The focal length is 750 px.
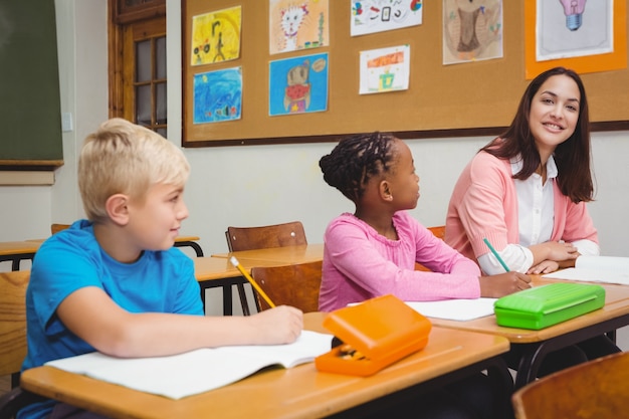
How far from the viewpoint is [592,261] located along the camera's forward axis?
222cm

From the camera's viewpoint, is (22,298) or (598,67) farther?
(598,67)

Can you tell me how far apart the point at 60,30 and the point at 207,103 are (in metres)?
1.54

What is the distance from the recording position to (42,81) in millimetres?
5285

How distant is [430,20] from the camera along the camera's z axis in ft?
11.5

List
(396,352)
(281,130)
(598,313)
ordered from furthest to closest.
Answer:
(281,130), (598,313), (396,352)

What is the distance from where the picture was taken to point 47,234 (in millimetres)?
5590

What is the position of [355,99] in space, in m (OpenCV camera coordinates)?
(0.21, -0.56, 3.82)

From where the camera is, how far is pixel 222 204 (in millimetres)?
4629

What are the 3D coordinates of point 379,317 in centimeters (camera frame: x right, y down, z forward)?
(10, 16, 111)

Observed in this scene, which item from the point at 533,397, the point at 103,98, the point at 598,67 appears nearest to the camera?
the point at 533,397

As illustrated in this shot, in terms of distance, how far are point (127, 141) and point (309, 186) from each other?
9.29 ft

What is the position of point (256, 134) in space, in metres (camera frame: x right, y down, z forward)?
(-0.33, -0.43, 4.31)

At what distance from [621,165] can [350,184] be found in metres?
1.59

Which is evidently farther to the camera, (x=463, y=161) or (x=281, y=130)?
(x=281, y=130)

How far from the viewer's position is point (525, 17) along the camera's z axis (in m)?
3.19

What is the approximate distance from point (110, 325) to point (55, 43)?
185 inches

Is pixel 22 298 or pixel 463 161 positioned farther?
pixel 463 161

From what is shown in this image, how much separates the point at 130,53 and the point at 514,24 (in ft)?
10.1

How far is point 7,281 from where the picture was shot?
162 centimetres

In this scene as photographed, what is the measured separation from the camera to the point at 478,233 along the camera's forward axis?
224cm

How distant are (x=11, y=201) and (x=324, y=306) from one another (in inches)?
159

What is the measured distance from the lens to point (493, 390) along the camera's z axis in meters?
1.37
